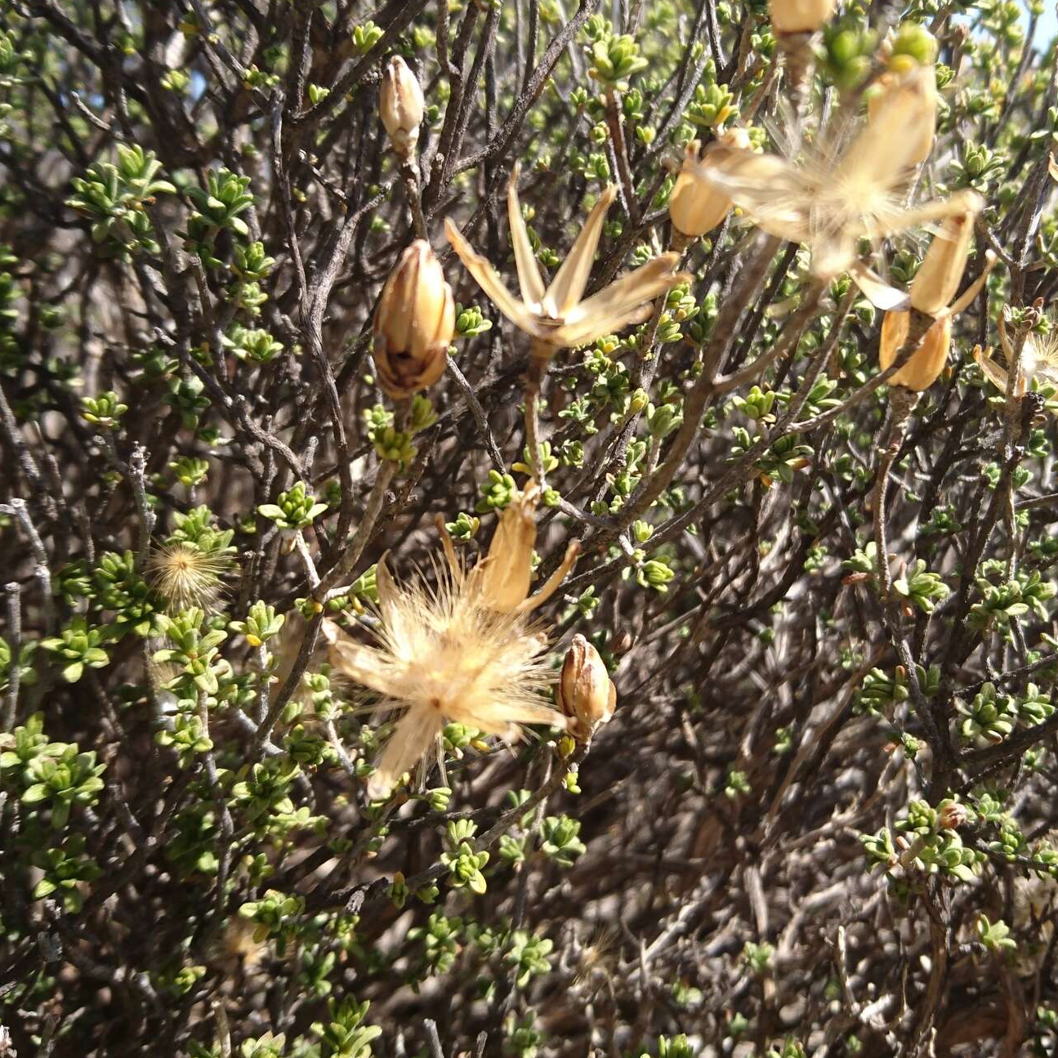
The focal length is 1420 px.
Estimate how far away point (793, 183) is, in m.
0.12
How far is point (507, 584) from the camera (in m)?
0.14
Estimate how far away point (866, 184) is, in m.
0.11
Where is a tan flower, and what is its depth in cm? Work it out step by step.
Position in the image: (843, 189)
Opposite edges: (740, 205), (970, 192)
Apparent size = sqrt((970 - 740)^2 + (205 - 192)^2) = 230 px
Physical size: about 1.9 cm
Depth = focal length * physical size / apparent size = 1420 * 1.9 / 230 = 11.7 cm
